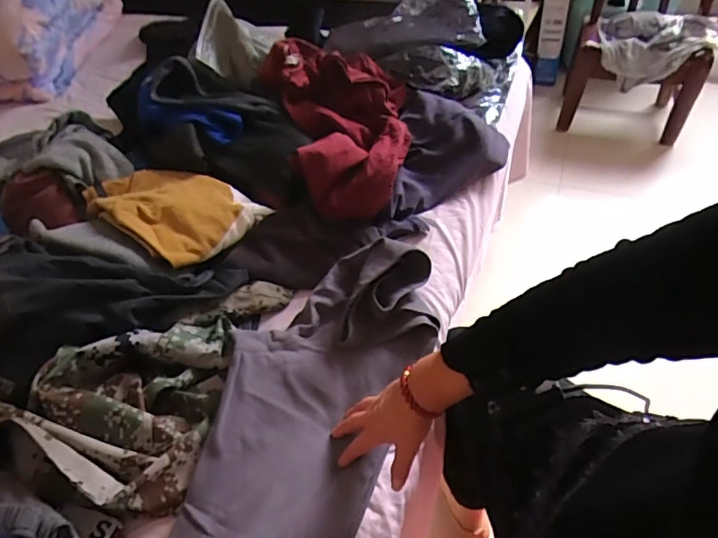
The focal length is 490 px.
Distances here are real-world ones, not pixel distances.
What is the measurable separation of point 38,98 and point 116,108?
341 millimetres

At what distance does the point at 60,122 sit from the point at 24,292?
468 mm

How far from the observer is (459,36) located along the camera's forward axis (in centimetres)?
103.5

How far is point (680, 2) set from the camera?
1.98 meters

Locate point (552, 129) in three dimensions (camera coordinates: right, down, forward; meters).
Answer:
(0.798, -0.572, 2.003)

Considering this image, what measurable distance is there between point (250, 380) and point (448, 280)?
33.4 centimetres

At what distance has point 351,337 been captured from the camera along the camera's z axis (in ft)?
2.13

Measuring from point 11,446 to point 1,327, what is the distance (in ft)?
0.45

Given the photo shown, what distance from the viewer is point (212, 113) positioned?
0.85 meters

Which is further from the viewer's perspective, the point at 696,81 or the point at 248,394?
the point at 696,81

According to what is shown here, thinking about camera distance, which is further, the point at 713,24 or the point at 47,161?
the point at 713,24

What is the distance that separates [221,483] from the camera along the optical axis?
21.73 inches

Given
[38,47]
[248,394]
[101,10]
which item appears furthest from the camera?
[101,10]

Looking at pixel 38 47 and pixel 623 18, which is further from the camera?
pixel 623 18

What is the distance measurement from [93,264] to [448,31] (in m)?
0.85

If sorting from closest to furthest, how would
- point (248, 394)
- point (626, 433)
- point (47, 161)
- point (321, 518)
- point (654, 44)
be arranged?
point (626, 433)
point (321, 518)
point (248, 394)
point (47, 161)
point (654, 44)

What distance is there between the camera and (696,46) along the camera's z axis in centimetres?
170.6

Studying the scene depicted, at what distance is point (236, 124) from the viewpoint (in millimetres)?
857

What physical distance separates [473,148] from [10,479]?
0.82m

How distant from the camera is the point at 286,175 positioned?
83.9 cm

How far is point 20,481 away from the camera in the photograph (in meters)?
0.52

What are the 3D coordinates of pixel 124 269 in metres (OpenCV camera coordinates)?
(-0.304, 0.000, 0.633)

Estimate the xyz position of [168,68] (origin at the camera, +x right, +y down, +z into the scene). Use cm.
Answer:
(-35.7, -37.5, 91.2)
